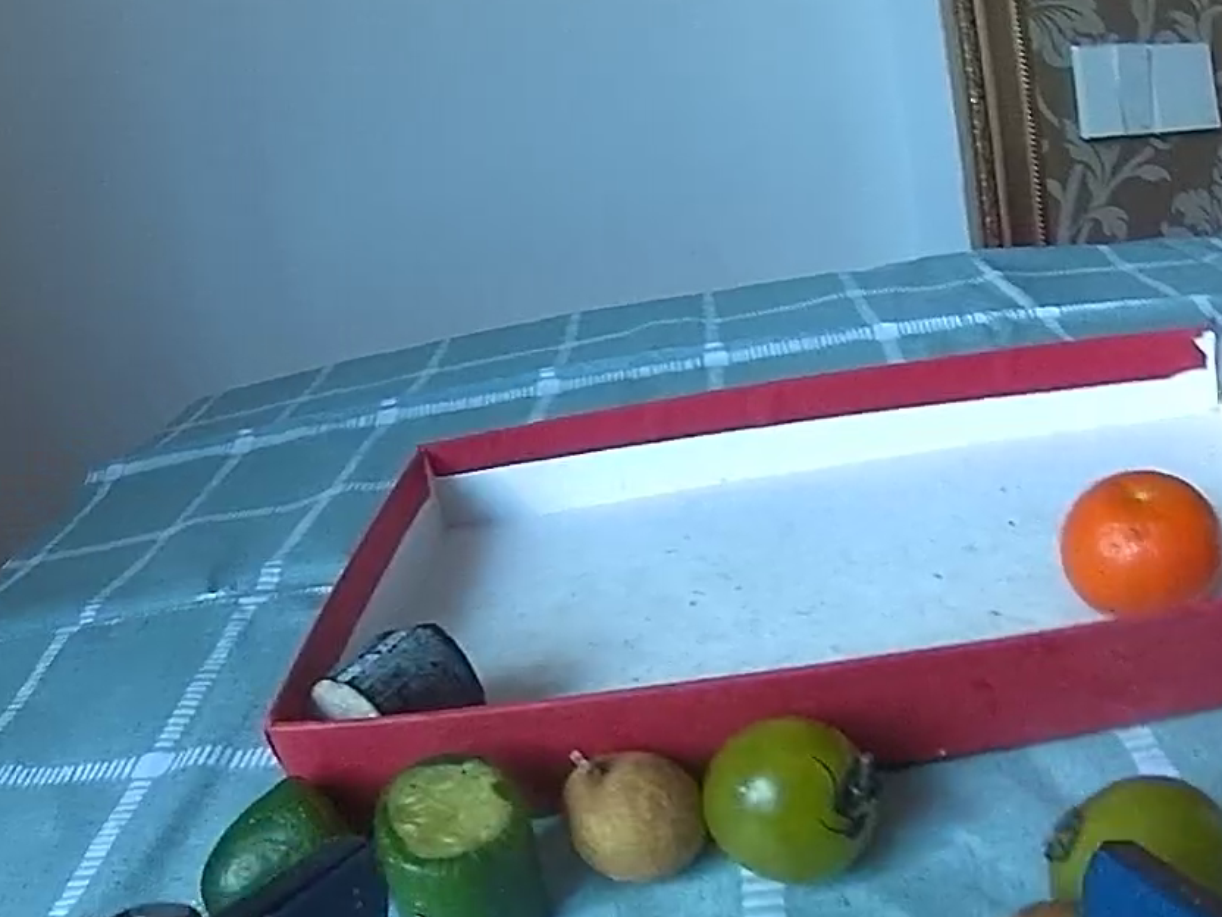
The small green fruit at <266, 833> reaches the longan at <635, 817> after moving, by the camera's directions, 81mm to the right, 7mm up and 0mm back.
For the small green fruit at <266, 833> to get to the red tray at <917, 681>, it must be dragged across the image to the right.
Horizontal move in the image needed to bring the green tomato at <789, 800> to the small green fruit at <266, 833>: left.
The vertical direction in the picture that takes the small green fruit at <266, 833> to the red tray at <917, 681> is up.
